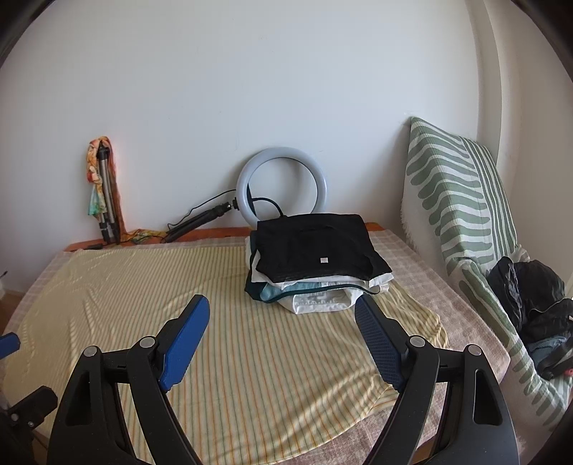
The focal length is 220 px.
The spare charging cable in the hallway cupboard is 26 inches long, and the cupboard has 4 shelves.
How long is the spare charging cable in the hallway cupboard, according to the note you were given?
26 inches
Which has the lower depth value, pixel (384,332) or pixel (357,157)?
Measured from the camera, the closer of pixel (384,332) and pixel (357,157) is pixel (384,332).
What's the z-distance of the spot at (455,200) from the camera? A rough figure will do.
The spot at (455,200) is at a depth of 505 millimeters.
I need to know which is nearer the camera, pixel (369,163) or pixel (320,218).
Between pixel (369,163) and pixel (320,218), the one that comes first in depth is pixel (320,218).
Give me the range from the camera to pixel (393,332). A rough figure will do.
Measured from the camera, pixel (393,332) is 76 millimeters away.
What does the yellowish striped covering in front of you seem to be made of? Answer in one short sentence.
It seems to be made of woven fabric.
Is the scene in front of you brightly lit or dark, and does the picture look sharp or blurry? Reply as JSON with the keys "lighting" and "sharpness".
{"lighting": "bright", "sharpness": "sharp"}
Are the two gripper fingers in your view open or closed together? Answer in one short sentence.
The gripper fingers are open, with a wide gap between them.
